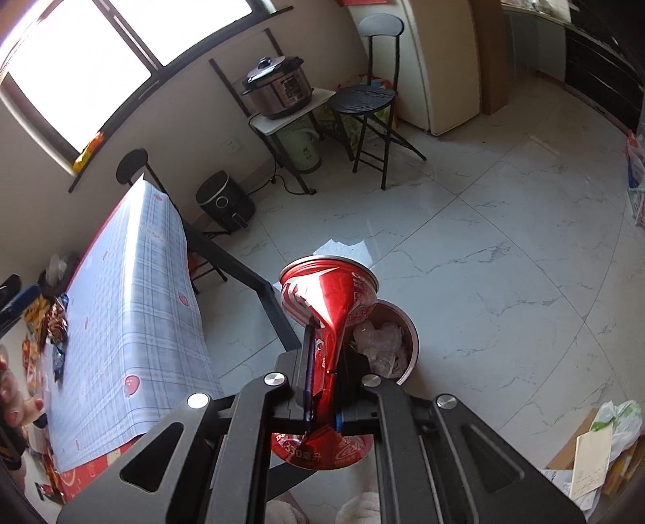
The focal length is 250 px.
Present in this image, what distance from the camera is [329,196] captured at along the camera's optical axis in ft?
3.97

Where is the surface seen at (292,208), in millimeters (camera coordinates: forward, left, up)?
(1273, 153, 311)

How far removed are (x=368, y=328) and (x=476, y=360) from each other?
396 millimetres

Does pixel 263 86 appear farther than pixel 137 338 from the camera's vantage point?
Yes

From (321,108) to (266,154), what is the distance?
44.2 cm

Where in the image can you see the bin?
(407, 343)

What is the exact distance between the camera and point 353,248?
1.03 m

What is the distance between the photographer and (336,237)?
1.09m

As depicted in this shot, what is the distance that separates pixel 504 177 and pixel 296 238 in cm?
107.4

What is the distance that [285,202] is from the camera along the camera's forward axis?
1312mm

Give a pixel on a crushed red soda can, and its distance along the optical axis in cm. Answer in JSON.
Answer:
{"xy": [331, 298], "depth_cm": 9.1}

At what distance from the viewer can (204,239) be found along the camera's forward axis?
2.410ft

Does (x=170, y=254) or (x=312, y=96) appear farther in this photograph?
(x=312, y=96)

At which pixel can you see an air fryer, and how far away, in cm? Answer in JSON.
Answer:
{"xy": [224, 200], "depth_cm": 118.5}

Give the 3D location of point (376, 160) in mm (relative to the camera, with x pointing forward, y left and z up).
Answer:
(1199, -292, 566)

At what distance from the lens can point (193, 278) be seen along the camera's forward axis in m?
1.29

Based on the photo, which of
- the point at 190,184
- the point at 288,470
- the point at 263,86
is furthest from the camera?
the point at 190,184

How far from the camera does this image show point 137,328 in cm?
24.0

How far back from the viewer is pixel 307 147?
1.24 metres

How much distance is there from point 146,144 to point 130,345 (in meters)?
1.26
